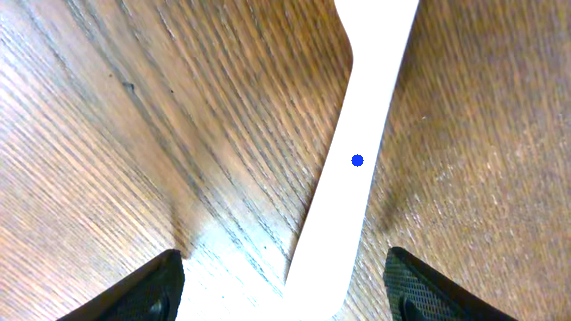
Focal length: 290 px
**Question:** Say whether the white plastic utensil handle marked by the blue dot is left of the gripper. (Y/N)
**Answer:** N

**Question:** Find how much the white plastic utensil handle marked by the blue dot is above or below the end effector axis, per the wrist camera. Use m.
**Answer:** up by 0.032 metres

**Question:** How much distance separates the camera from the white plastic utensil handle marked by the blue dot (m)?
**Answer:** 0.092 metres

